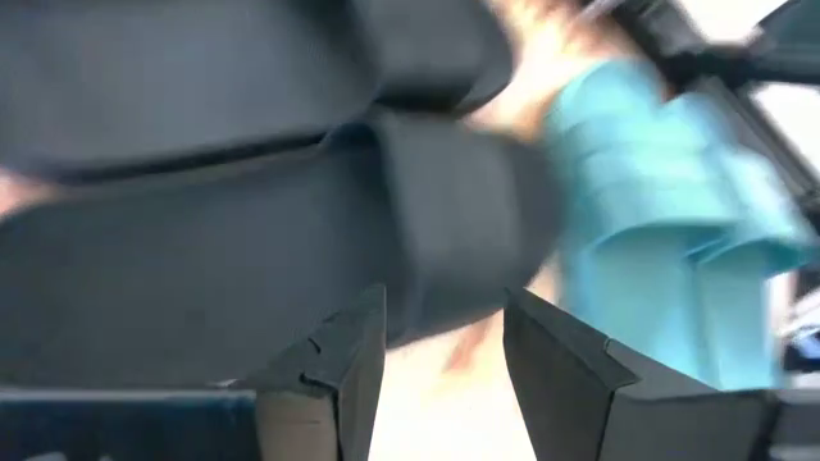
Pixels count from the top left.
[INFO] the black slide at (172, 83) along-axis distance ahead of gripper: 8.2 cm
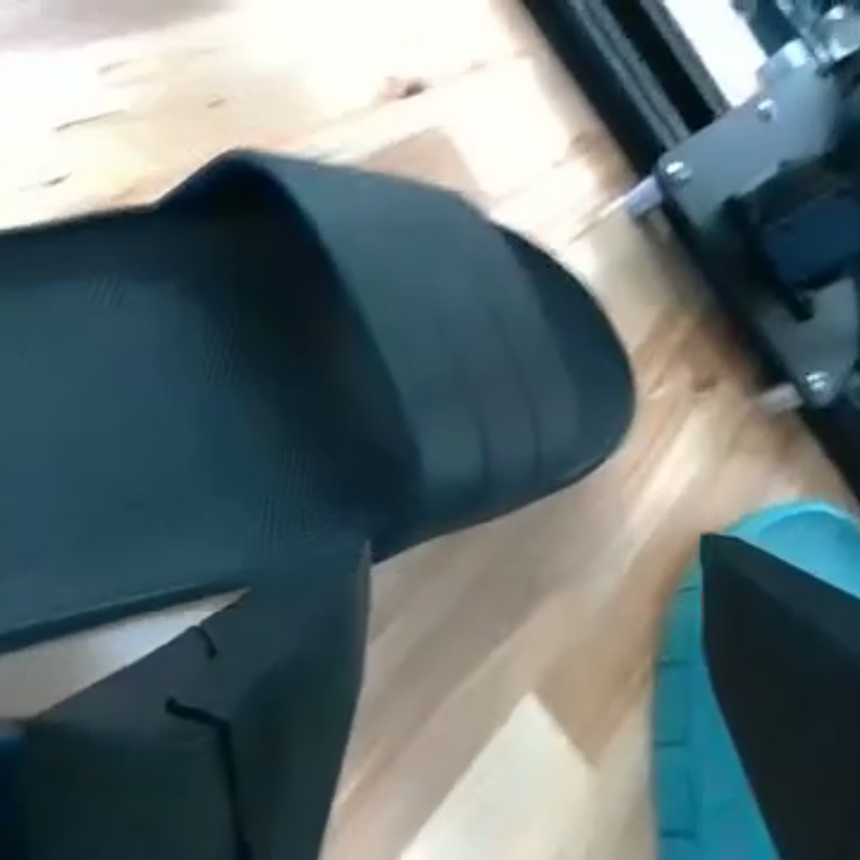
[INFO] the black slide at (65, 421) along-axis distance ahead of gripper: 5.4 cm
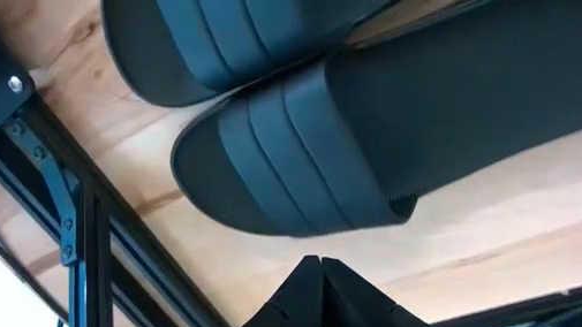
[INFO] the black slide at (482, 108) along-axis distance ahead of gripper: 10.8 cm
